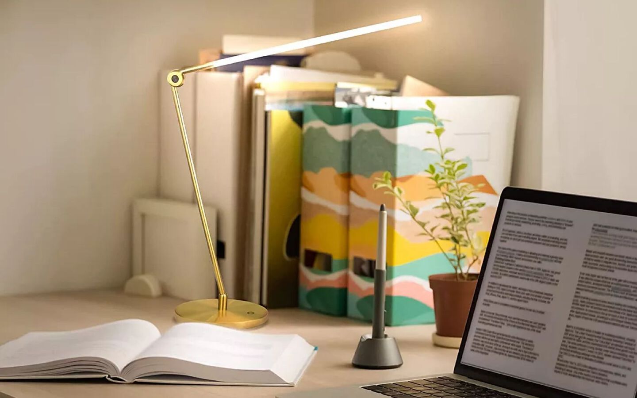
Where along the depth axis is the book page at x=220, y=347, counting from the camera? About 1.70 m.
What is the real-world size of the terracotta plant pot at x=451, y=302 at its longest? About 0.08 m.
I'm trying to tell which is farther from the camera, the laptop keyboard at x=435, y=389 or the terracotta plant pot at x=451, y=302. The terracotta plant pot.
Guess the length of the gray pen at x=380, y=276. About 0.16 m.
